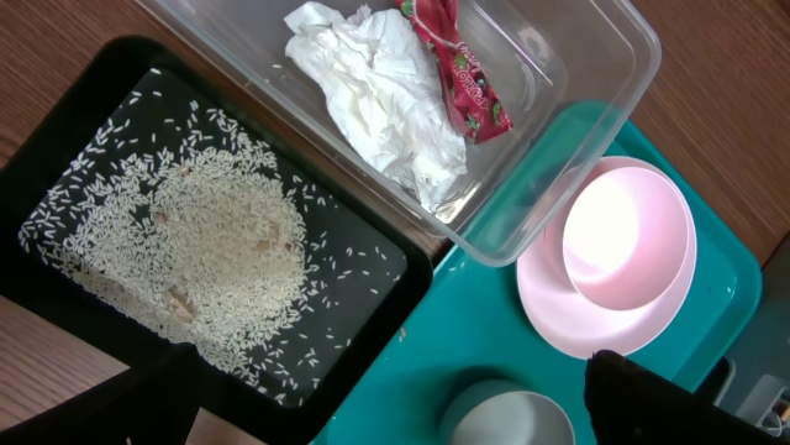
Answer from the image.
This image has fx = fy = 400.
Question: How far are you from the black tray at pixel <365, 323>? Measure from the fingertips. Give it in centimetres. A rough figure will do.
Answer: 25

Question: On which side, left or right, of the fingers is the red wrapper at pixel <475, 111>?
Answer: right

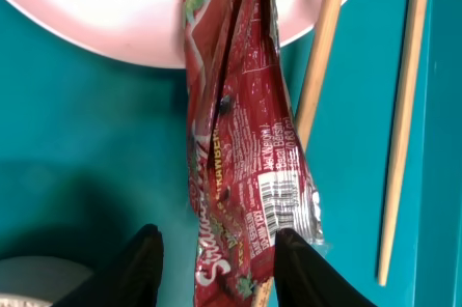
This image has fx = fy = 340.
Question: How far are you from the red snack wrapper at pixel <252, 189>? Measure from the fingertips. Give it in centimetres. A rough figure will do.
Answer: 4

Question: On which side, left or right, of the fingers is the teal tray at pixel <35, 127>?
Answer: left

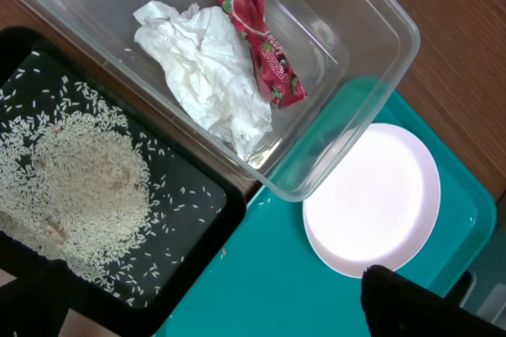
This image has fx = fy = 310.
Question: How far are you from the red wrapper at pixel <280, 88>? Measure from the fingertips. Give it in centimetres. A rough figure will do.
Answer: 23

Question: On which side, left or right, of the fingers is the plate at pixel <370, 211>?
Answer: right

